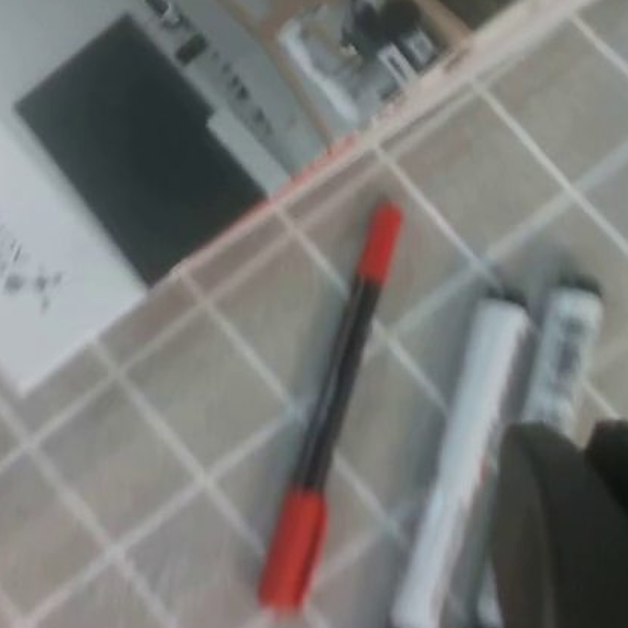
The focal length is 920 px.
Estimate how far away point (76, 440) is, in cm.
30.9
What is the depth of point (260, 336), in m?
0.306
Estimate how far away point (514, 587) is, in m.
0.110
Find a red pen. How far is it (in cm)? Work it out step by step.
Pixel: (330, 421)
Edge pixels: (276, 610), (397, 207)
Apparent span = sqrt((397 - 276)^2 + (610 - 207)^2) = 421 px
True span ≈ 13.6 cm
Depth = focal length * true span / apparent span = 920 * 13.6 / 421 = 29.7 cm
